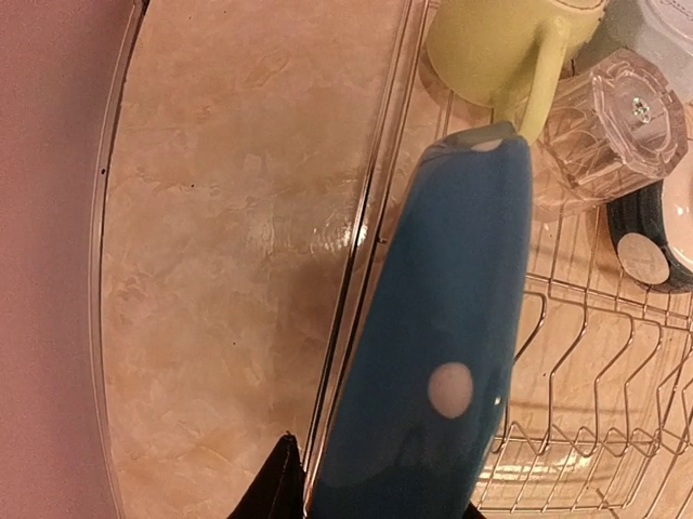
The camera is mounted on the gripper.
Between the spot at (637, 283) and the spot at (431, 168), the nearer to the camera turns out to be the spot at (431, 168).
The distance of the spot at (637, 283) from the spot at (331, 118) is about 10.6 inches.
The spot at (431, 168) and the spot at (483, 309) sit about 1.2 inches from each other.
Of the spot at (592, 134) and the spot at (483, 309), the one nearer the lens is the spot at (483, 309).
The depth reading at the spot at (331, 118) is 9.7 inches.
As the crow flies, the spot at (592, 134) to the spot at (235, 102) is 8.8 inches.
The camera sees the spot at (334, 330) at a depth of 9.7 inches.
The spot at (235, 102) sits 9.7 inches from the camera.
